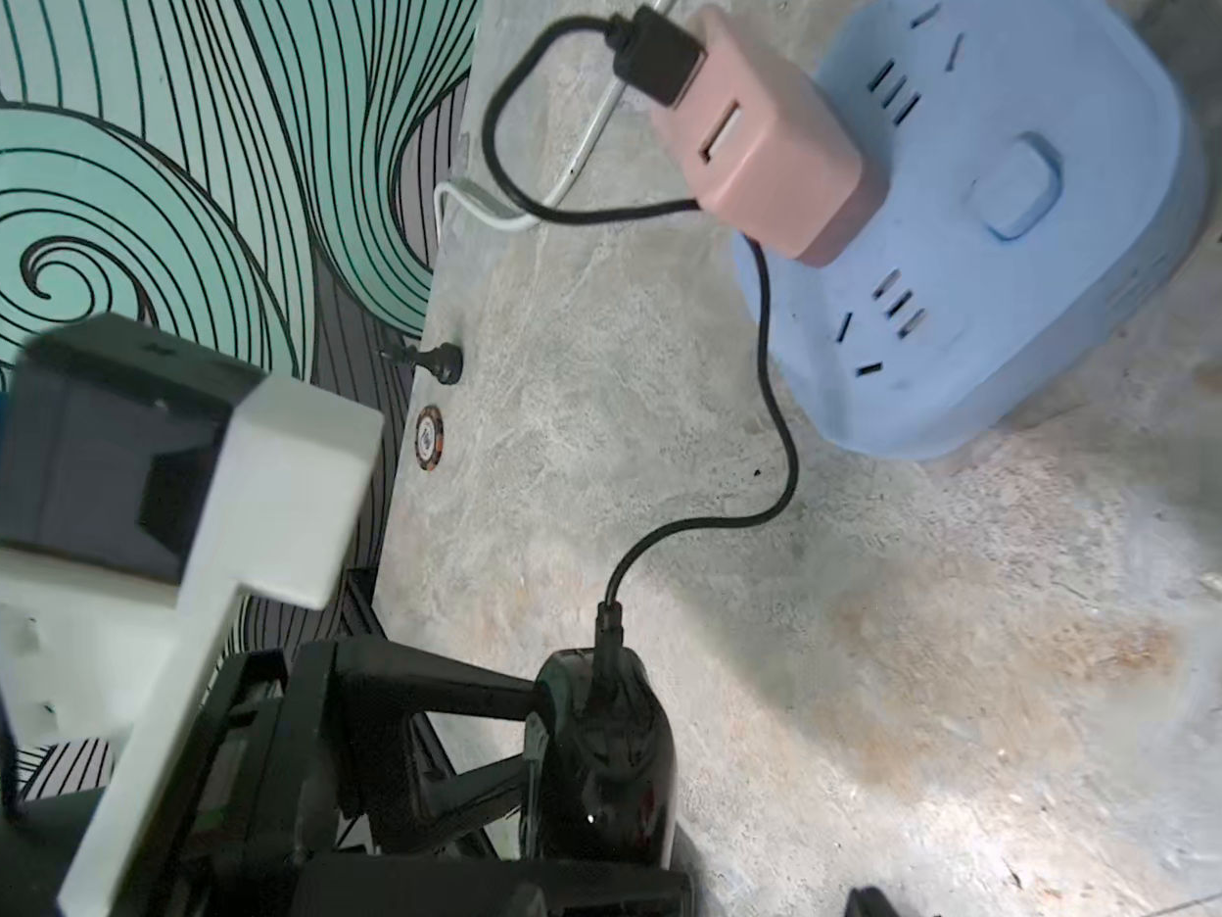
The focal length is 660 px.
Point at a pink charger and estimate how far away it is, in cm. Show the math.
Location: (780, 174)
Edge pixels: (684, 89), (866, 222)
Apparent span = √((866 - 684)² + (222 - 89)²) = 225 px
True span ≈ 5.1 cm
Distance = focal length × true span / apparent span = 660 × 5.1 / 225 = 15.0 cm
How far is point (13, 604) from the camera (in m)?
0.099
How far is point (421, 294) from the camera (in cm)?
47.0
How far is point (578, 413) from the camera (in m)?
0.306
